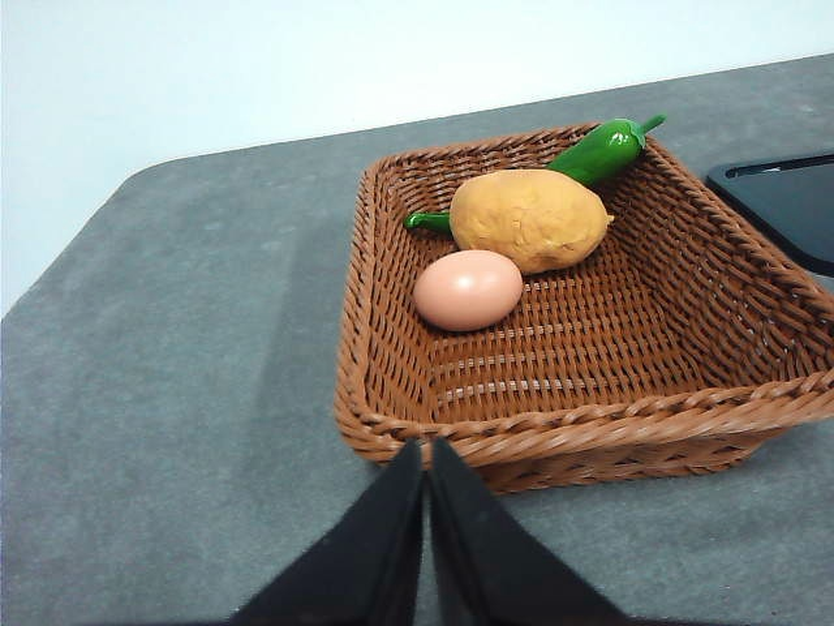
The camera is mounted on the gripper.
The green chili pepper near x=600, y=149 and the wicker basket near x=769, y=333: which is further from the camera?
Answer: The green chili pepper
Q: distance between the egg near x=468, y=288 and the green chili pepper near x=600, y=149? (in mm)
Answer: 146 millimetres
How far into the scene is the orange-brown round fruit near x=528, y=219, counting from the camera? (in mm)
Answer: 333 millimetres
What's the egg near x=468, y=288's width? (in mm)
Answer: 58 millimetres
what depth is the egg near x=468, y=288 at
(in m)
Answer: 0.310 metres
